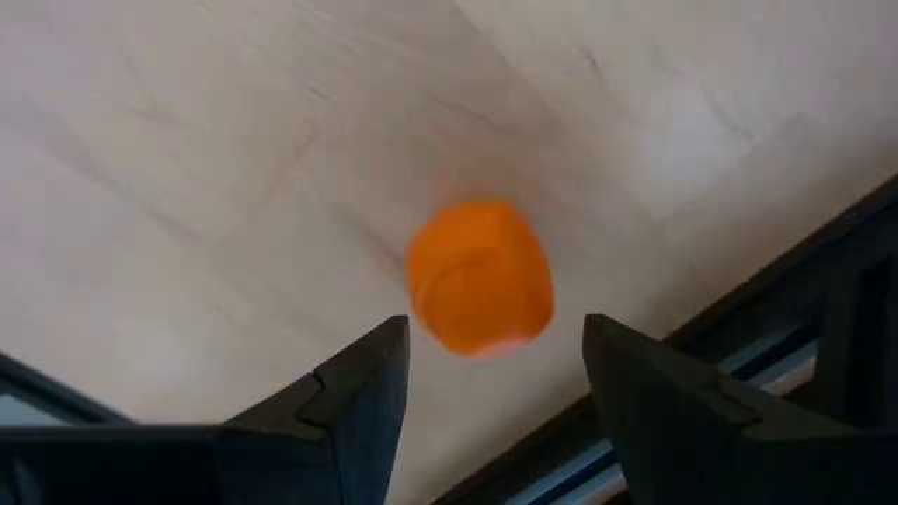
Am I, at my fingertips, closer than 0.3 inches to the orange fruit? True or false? false
